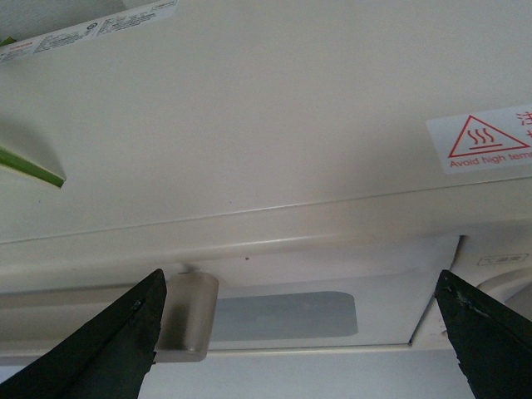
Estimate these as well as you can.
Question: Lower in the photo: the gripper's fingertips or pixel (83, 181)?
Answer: the gripper's fingertips

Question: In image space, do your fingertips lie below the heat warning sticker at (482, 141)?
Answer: yes

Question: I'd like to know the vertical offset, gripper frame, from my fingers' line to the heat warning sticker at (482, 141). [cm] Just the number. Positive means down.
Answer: -3.8

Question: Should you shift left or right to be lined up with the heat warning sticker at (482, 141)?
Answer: right

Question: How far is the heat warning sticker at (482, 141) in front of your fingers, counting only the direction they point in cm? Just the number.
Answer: 1.5

